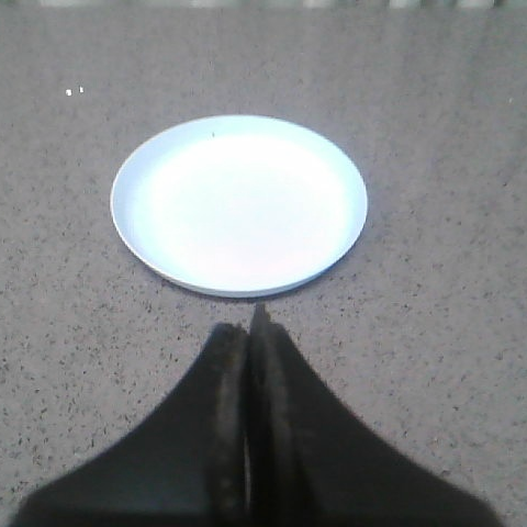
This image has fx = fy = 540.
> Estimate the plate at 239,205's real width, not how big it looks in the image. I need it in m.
The real width of the plate at 239,205 is roughly 0.182 m.
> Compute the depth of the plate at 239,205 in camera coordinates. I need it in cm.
Relative to the camera, the plate at 239,205 sits at a depth of 41.0 cm.
